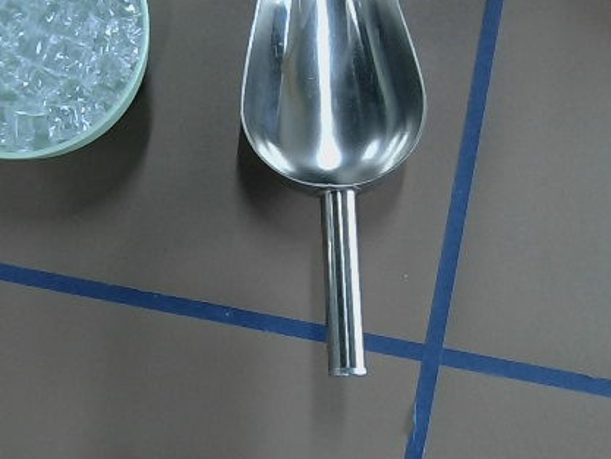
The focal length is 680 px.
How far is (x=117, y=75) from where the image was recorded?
361 millimetres

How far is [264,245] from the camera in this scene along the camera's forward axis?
1.282ft

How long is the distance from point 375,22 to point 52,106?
18.1cm

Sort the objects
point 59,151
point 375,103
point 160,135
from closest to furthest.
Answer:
1. point 59,151
2. point 375,103
3. point 160,135

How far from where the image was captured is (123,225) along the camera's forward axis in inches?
15.39

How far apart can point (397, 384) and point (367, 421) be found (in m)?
0.027

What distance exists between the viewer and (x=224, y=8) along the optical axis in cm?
40.8

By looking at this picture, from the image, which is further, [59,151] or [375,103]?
[375,103]

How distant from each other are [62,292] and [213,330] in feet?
0.297

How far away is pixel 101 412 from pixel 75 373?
0.027 meters

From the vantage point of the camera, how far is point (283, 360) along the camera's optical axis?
1.257 feet

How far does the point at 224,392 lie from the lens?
38.0 cm

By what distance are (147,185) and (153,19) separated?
0.328ft

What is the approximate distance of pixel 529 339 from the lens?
1.269 feet

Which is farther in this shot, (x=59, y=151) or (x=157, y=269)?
(x=157, y=269)

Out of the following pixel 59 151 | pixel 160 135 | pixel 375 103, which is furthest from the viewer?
pixel 160 135

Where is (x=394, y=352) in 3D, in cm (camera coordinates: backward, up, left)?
(-38.5, -7.0, -5.1)

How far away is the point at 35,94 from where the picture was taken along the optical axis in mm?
360

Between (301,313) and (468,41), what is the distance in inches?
7.34

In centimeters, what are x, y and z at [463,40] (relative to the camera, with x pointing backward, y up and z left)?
(-40.8, 11.1, -9.2)

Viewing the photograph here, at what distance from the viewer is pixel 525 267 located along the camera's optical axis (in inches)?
15.42

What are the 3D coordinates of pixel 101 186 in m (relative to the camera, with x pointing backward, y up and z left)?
(-0.393, 0.025, 0.119)

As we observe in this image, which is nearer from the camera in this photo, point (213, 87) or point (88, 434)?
point (88, 434)
